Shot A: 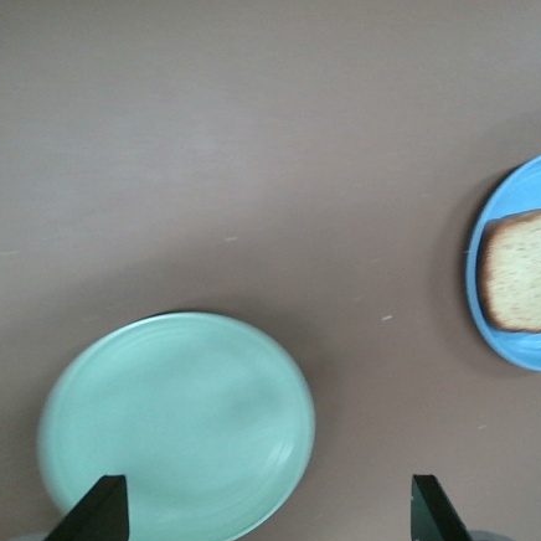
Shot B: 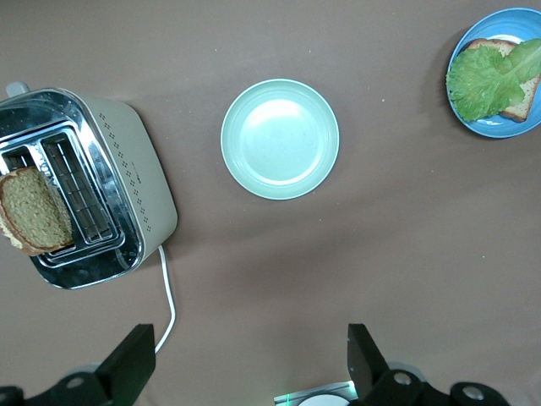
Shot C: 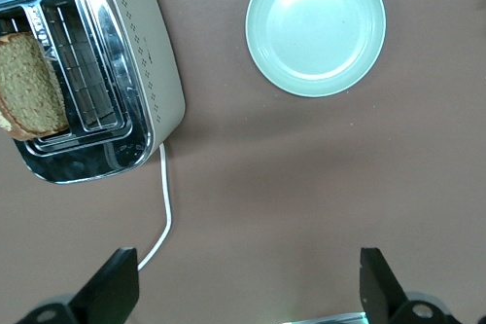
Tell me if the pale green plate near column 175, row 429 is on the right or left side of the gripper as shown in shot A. left
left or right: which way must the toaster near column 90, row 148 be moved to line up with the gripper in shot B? right
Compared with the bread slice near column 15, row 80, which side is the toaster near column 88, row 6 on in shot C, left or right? right
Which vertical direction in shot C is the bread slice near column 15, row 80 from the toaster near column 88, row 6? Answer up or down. down
